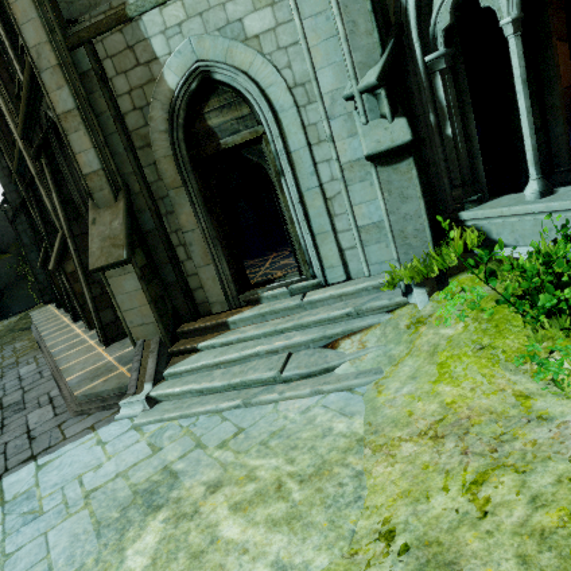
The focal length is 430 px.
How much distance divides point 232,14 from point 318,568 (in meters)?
7.06

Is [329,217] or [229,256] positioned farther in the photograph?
[229,256]

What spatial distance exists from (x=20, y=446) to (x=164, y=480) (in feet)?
12.0

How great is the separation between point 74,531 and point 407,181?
19.4 ft

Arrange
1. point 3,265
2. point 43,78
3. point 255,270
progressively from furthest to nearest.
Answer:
point 3,265 → point 255,270 → point 43,78

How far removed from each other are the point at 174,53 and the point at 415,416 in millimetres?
6267

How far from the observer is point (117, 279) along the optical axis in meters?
7.26

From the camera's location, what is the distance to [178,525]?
405 cm

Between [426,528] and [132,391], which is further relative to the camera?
[132,391]

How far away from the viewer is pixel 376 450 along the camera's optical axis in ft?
13.7

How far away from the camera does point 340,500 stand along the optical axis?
3.77 meters

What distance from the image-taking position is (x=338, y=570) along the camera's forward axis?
3.08m

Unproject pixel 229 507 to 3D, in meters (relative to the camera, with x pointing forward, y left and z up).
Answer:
(4.10, 0.55, -2.15)

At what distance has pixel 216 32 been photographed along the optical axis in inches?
260

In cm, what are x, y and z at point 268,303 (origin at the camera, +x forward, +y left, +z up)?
(765, 31, -33)

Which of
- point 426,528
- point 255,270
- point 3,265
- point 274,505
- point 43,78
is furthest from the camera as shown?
point 3,265

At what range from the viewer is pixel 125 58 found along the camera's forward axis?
6.90 metres

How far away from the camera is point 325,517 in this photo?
3638 mm

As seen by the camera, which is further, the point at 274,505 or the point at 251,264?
the point at 251,264

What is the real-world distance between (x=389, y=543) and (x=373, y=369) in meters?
2.71

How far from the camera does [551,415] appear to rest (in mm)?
3388

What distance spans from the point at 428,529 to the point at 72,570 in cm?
329

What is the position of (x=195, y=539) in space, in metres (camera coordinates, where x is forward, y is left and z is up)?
(3.82, 0.82, -2.31)
